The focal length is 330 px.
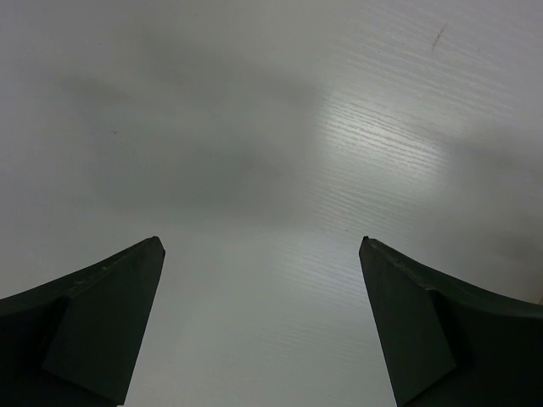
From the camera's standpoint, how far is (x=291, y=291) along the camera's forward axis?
0.260 m

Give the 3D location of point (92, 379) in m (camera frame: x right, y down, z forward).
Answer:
(-0.052, 0.050, 0.093)

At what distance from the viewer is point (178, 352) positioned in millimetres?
281

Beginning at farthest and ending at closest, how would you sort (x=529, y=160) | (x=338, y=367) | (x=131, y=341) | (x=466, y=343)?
1. (x=338, y=367)
2. (x=529, y=160)
3. (x=131, y=341)
4. (x=466, y=343)

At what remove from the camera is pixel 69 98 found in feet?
0.692

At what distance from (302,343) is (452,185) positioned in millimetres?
172

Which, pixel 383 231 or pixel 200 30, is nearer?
pixel 200 30

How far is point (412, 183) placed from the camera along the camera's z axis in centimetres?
23.0

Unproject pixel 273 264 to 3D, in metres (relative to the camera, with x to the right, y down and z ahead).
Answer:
(-0.001, 0.046, 0.252)

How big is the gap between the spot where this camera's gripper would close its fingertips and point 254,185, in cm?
8.7

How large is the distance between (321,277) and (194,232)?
0.102 metres

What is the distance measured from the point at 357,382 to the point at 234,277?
0.151m

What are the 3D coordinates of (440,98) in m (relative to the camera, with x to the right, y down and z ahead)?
(0.105, -0.067, 0.210)

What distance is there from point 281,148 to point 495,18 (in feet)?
0.486

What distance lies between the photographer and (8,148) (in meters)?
0.222

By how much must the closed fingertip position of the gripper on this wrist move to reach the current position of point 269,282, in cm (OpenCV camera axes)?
(0.3, 4.3, 10.9)

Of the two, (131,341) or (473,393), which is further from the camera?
(131,341)

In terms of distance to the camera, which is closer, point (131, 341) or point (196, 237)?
point (131, 341)

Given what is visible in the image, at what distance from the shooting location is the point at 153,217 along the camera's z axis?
23.9cm

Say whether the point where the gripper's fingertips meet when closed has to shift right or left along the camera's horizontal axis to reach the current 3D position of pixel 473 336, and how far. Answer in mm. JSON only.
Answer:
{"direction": "right", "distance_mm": 47}

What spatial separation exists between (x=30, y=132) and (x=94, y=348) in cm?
18.8

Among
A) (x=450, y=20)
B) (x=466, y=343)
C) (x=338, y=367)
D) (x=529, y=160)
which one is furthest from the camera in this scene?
(x=338, y=367)

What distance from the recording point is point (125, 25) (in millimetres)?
196

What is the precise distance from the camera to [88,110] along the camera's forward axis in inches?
8.40

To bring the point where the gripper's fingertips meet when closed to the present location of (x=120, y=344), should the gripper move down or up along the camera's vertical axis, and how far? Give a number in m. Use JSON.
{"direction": "down", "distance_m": 0.029}

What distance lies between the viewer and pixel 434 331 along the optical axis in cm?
8.2

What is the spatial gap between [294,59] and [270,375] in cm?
25.5
